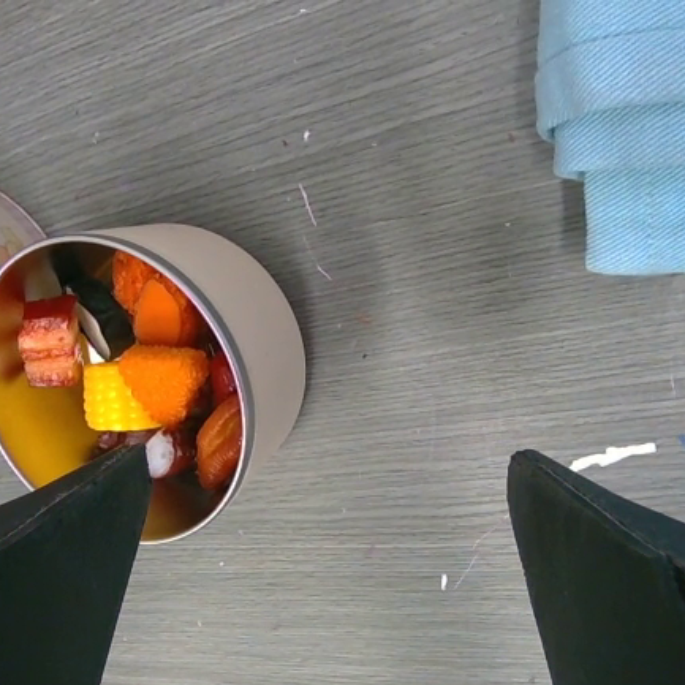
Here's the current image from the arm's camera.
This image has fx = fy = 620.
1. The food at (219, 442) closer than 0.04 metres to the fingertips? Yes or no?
no
